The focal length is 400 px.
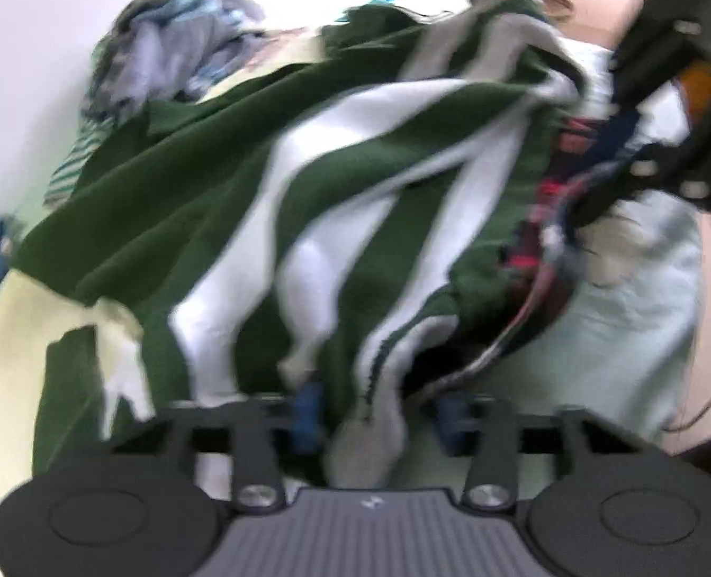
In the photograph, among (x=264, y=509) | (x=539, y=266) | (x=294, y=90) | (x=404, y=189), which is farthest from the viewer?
(x=294, y=90)

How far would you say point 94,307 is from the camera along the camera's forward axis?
249 mm

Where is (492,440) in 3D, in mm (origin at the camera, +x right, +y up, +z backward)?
(31, -35, -82)

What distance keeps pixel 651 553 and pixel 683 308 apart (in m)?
0.189

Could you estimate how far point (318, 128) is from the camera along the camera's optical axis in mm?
198

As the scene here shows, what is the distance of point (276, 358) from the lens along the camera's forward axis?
168mm

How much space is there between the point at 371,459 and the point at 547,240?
11.5 centimetres

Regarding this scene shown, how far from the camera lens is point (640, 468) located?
0.184ft

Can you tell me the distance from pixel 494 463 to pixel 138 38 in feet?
1.873

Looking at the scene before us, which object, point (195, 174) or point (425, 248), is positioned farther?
point (195, 174)

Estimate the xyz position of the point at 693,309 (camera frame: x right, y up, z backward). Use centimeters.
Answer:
(18.7, -1.2, -15.9)

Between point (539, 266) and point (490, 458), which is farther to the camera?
point (539, 266)

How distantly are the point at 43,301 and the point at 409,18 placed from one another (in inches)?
17.14

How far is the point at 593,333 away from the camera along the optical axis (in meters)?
0.169

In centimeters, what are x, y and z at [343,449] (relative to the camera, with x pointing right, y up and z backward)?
(-0.5, -6.0, -13.9)

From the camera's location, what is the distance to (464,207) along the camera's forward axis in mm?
189

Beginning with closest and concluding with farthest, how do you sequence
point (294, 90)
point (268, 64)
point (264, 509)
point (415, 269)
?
point (264, 509)
point (415, 269)
point (294, 90)
point (268, 64)

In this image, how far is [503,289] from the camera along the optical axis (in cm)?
15.2

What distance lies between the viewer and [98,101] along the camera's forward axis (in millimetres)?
392

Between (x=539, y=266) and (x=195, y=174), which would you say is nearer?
(x=539, y=266)

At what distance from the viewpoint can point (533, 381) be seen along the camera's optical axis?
163 millimetres

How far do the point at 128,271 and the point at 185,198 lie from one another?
70mm

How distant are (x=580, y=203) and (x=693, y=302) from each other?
0.096 metres
